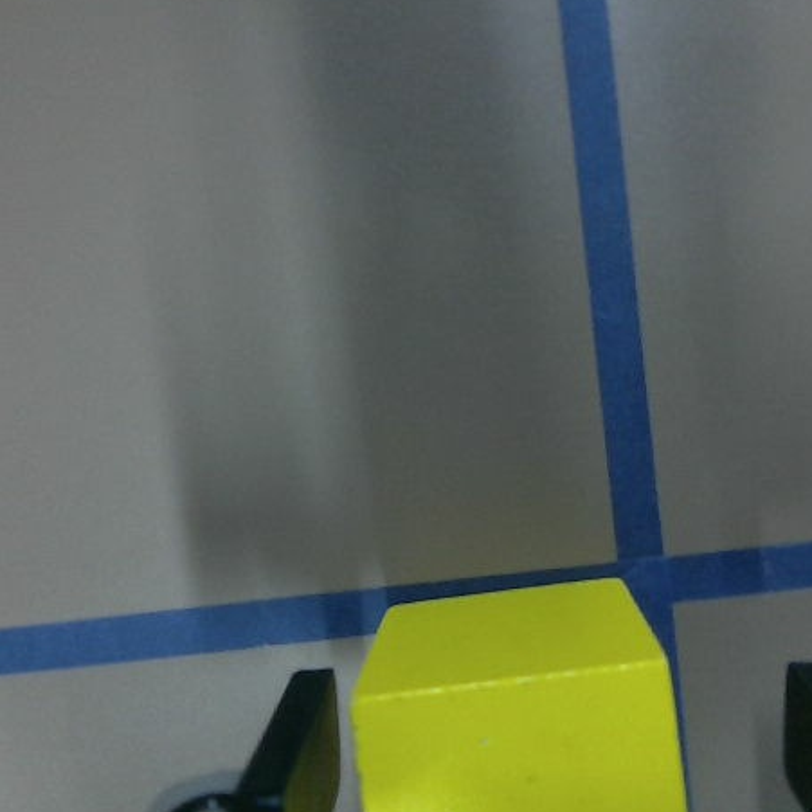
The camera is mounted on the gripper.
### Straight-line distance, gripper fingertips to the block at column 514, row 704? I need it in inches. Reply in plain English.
The distance from the fingertips to the block at column 514, row 704 is 1.4 inches.

